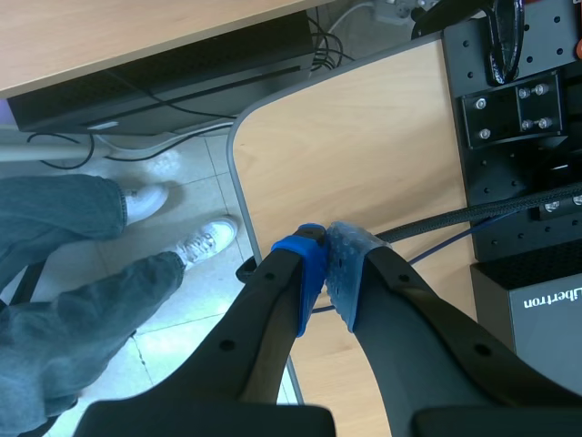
**pixel [412, 341] further from lens than pixel [96, 392]
1: Yes 2: No**
2

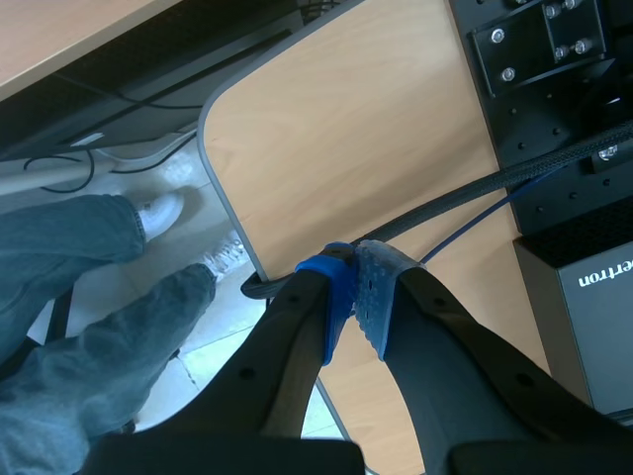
**pixel [218, 93] further from lens than pixel [311, 332]
1: No 2: Yes**
2

